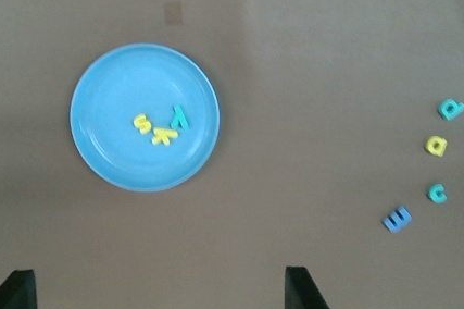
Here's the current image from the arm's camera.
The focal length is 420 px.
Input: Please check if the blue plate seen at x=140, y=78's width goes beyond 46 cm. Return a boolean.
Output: False
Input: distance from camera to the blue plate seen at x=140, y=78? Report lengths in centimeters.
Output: I'd estimate 57.3 cm.
